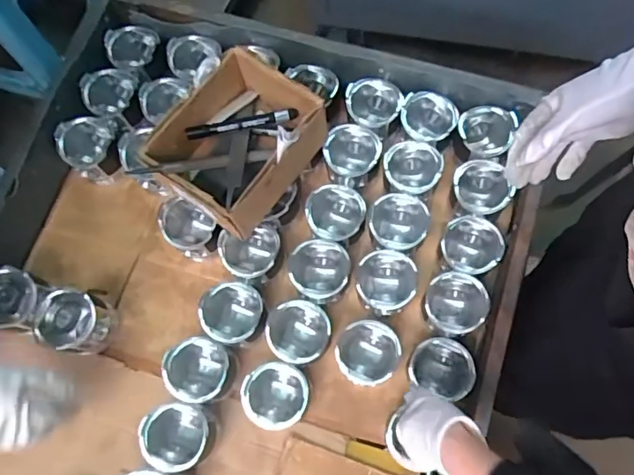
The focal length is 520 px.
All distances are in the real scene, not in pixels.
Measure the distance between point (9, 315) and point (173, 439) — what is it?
0.290 m

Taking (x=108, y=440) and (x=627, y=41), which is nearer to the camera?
(x=108, y=440)

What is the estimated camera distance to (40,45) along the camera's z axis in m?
1.271

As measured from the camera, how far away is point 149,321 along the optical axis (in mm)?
764

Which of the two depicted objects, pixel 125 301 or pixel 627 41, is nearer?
pixel 125 301

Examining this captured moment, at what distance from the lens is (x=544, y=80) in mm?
1362

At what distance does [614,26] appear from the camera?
4.009 ft

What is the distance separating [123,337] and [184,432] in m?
0.166

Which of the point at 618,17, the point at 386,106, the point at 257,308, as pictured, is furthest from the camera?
the point at 618,17

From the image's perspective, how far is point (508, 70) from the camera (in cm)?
136.3

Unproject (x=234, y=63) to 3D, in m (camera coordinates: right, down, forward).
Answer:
(-0.106, -0.225, 0.695)

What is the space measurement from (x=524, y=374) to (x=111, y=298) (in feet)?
1.895

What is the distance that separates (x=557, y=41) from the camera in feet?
4.219

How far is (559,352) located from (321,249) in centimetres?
33.2

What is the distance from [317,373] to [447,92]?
1.500ft

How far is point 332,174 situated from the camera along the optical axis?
0.769 meters

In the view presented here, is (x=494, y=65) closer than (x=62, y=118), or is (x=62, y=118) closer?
(x=62, y=118)

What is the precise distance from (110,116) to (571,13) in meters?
1.059

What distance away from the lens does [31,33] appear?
1251mm

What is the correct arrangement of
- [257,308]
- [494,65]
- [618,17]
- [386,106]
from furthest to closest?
1. [494,65]
2. [618,17]
3. [386,106]
4. [257,308]

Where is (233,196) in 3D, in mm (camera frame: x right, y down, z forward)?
(-99, -49, 634)

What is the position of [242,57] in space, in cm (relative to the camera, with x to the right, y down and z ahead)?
(-9.3, -22.8, 68.3)

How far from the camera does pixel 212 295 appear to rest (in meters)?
0.695
